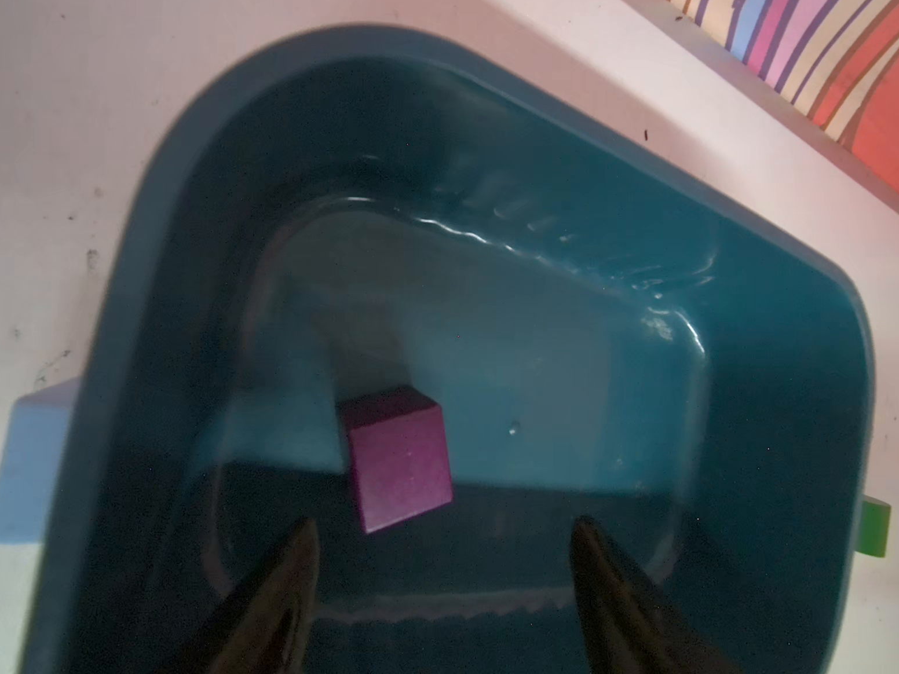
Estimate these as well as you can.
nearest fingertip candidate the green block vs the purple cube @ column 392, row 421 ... The purple cube
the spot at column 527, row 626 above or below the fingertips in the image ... Below
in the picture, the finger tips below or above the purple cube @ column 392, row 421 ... Below
